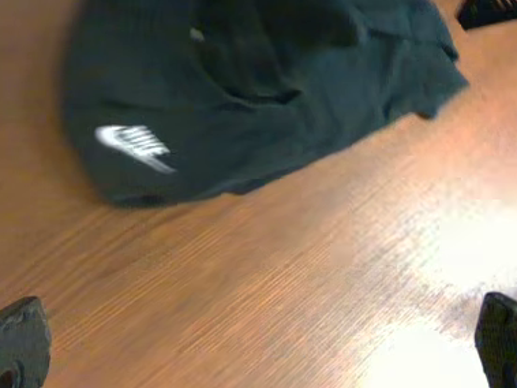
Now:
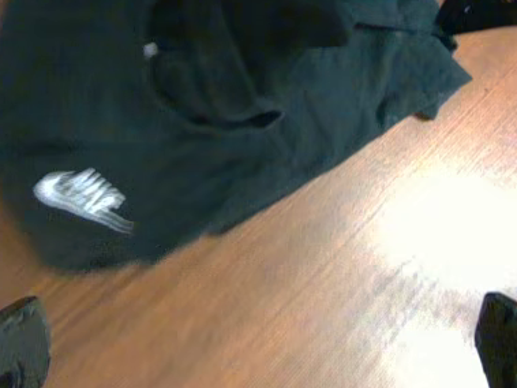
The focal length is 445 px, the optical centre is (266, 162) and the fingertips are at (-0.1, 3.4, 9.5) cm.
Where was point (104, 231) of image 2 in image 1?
[149, 172]
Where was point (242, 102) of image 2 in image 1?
[270, 80]
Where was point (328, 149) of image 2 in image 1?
[338, 133]
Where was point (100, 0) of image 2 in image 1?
out of view
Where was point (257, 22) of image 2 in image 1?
[285, 19]
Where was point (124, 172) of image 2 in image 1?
[169, 130]
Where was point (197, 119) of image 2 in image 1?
[232, 91]
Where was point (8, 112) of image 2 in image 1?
[81, 75]
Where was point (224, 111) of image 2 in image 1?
[254, 86]
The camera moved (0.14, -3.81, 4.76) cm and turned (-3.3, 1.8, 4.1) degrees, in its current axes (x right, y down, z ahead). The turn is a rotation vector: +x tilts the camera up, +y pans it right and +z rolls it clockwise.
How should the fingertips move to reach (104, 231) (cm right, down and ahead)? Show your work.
Match in image 1: (149, 172)
Lens distortion: small
Without the rotation = (149, 172) rotated by (3.3, -1.8, -4.1) degrees = (134, 155)
Parallax in y = 155 - 231 = -76 px
Pixels from centre = 155 - 162 = -7 px
Depth = (focal length * move down - pixels from centre * move ahead) / parallax = (445 * (-3.81) - (-7) * 4.76) / (-76) = (-1695.45 - (-33.32)) / (-76) = -1662.13 / (-76) = 21.9 cm
Right of the camera = (x - centre x) * depth / focal length = (104 - 266) * 21.9 / 445 = -8.0 cm
Down from the camera = (y - centre y) * depth / focal length = (231 - 162) * 21.9 / 445 = 3.4 cm
From the fingertips = (right, down, depth) - fingertips = (-8.0, 3.4, 21.9) - (-0.1, 3.4, 9.5) = (-7.9, 0.0, 12.4) cm
Would the fingertips close on that exact spot? no
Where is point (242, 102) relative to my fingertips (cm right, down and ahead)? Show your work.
Match in image 1: (270, 80)
Lens distortion: small
Without the rotation = (270, 80) rotated by (3.3, -1.8, -4.1) degrees = (249, 54)
Parallax in y = 54 - 102 = -48 px
Pixels from centre = 54 - 162 = -108 px
Depth = (focal length * move down - pixels from centre * move ahead) / parallax = (445 * (-3.81) - (-108) * 4.76) / (-48) = (-1695.45 - (-514.08)) / (-48) = -1181.37 / (-48) = 24.6 cm
Right of the camera = (x - centre x) * depth / focal length = (242 - 266) * 24.6 / 445 = -1.3 cm
Down from the camera = (y - centre y) * depth / focal length = (102 - 162) * 24.6 / 445 = -3.3 cm
From the fingertips = (right, down, depth) - fingertips = (-1.3, -3.3, 24.6) - (-0.1, 3.4, 9.5) = (-1.2, -6.7, 15.1) cm
Would the fingertips close on that exact spot? no
